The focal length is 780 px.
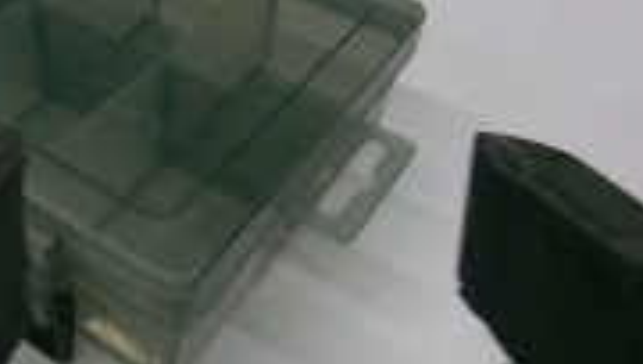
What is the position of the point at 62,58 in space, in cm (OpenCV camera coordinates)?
(-8.0, -3.8, 22.9)

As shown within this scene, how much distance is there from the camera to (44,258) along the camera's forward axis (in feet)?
0.53

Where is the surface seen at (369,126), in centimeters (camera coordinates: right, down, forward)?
(1.2, -1.5, 21.5)

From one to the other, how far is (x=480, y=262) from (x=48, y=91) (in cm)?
17.9

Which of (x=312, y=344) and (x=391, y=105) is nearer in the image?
(x=312, y=344)

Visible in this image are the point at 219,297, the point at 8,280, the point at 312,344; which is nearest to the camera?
the point at 8,280

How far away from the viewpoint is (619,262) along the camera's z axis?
0.08 m

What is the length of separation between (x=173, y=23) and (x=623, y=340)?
23.7 cm

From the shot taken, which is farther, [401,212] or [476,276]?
[401,212]

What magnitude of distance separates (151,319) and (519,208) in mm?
91

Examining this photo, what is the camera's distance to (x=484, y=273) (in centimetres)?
10.1

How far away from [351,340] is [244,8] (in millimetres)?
108

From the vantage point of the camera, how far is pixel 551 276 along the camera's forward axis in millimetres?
88

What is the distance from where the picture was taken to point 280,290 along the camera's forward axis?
21.5 centimetres

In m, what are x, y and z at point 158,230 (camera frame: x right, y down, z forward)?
(-0.034, 0.010, 0.162)

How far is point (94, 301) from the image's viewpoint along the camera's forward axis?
171mm

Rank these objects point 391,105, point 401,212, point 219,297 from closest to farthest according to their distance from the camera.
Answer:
point 219,297 → point 401,212 → point 391,105

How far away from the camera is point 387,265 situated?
0.749ft

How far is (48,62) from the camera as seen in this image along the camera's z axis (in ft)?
0.77

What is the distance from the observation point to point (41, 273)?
0.537 ft

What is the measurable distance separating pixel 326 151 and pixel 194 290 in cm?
5.7

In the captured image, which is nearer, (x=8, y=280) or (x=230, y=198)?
(x=8, y=280)

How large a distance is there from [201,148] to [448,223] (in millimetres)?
78
